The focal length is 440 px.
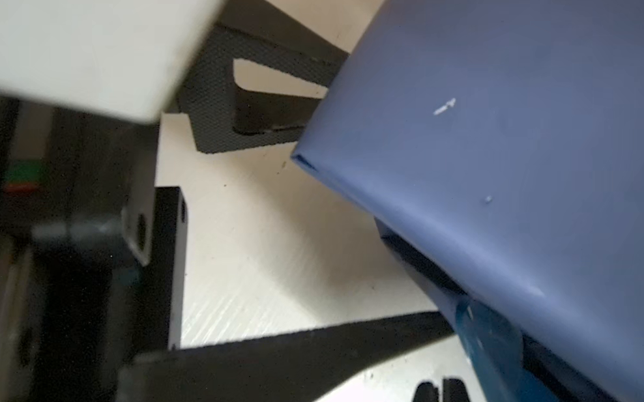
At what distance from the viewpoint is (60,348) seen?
10.3cm

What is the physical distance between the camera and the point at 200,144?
16.4 centimetres

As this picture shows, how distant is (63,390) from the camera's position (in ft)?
0.33

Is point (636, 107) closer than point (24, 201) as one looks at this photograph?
Yes

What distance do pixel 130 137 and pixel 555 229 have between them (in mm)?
85

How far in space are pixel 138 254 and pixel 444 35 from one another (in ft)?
0.25

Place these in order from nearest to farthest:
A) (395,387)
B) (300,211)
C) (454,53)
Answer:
1. (454,53)
2. (395,387)
3. (300,211)

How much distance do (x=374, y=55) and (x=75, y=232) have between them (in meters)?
0.07

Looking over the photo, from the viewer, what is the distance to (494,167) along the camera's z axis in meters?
0.08

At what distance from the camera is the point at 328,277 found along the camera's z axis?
0.18 meters

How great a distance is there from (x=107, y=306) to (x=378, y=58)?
0.248 ft

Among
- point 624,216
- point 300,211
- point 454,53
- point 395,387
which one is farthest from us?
point 300,211

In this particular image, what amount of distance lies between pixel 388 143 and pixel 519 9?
0.128 ft

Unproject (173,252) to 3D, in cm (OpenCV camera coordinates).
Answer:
(-3.9, 1.3, 14.0)

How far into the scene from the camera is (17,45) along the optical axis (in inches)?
1.65

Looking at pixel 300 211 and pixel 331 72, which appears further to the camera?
pixel 300 211

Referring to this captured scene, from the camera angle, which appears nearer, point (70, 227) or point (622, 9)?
point (622, 9)

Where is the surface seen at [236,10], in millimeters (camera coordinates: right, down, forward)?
(-21, -49, 123)

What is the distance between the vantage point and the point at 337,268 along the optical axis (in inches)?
7.24

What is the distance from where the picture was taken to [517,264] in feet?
0.25

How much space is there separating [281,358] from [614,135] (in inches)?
3.04

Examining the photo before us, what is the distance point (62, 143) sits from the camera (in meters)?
0.10

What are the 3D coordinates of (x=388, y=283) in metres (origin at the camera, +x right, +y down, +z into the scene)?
(0.027, 0.030, 0.172)
